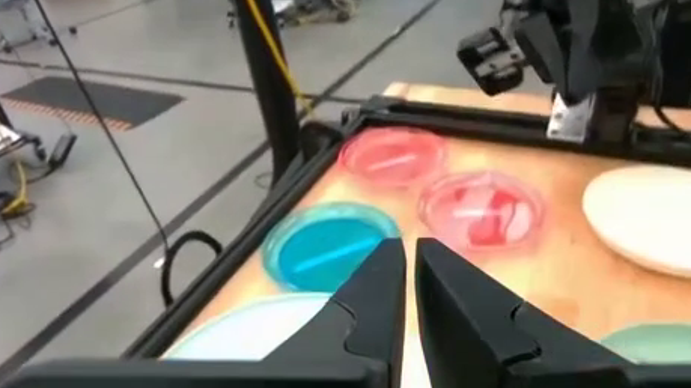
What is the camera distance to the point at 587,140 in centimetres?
65.5

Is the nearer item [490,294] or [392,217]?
[490,294]

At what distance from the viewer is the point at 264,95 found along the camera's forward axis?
1.832 meters

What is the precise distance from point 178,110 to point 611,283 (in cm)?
296.0

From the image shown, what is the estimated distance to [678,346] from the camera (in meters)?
0.392

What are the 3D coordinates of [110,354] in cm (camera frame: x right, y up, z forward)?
(-74.5, -50.9, 158.1)

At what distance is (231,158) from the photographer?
250.3 cm

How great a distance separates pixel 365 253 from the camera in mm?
547

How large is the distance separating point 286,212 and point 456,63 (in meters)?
2.838

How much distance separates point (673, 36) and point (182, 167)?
2162 mm

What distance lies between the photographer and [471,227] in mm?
560

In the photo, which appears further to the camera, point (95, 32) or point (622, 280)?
point (95, 32)

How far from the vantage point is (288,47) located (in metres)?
3.840

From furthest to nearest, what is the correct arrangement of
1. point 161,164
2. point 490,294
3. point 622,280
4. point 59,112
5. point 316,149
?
point 59,112 > point 161,164 > point 316,149 > point 622,280 > point 490,294

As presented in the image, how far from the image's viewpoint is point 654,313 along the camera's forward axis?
436 millimetres

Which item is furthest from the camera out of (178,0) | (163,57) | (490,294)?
(178,0)

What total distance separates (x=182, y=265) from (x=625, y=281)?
1.507 m

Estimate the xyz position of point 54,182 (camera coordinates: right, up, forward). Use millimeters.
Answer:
(-1459, 58, 2490)

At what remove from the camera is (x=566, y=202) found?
578 millimetres

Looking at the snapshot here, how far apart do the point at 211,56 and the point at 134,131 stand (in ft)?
3.883

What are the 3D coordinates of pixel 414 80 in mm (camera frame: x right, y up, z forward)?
(441, 722, 3066)

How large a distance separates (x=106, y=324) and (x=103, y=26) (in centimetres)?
411.1

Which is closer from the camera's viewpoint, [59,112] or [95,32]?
[59,112]
